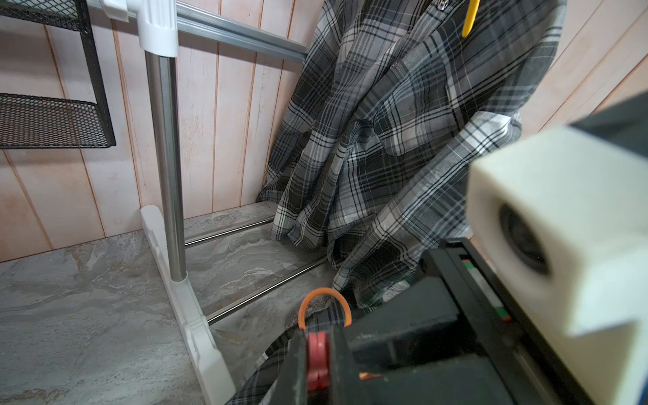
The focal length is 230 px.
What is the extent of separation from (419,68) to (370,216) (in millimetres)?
216

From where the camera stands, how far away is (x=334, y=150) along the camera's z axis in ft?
1.265

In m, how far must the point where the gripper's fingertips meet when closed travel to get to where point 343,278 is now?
0.366

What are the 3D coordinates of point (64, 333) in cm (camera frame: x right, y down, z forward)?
(-35.6, 16.6, 31.7)

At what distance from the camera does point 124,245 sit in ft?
1.420

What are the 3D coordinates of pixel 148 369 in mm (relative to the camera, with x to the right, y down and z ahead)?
(-239, 213, 318)

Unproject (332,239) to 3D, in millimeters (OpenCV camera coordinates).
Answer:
(27, 59, 444)

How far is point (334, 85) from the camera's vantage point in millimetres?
382

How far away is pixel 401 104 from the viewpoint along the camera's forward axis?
0.329m

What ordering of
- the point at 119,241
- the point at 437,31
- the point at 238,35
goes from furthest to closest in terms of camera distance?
the point at 119,241, the point at 238,35, the point at 437,31

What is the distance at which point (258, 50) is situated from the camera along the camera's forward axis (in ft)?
1.268

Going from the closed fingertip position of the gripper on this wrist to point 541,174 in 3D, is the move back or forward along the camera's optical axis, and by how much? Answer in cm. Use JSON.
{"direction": "back", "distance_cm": 4.3}

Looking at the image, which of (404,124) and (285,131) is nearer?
(404,124)

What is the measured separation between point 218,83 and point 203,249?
1.013ft

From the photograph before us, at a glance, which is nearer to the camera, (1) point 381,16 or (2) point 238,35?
(1) point 381,16

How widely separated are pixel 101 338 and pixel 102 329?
0.012 m

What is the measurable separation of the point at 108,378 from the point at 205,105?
0.415 meters

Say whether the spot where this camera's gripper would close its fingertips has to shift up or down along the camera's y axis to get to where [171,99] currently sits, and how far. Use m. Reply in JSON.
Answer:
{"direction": "up", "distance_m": 0.141}

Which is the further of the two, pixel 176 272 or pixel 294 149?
pixel 294 149

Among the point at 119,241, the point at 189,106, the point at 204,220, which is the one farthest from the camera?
the point at 204,220

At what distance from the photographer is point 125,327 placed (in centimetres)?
34.4

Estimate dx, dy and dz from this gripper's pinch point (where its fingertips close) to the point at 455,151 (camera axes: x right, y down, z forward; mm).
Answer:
(160, -112, 169)

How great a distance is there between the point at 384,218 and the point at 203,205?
1.393 ft

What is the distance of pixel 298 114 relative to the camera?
19.81 inches

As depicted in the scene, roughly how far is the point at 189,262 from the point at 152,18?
391mm

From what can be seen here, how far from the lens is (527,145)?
5.8 cm

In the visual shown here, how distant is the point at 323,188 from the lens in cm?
40.4
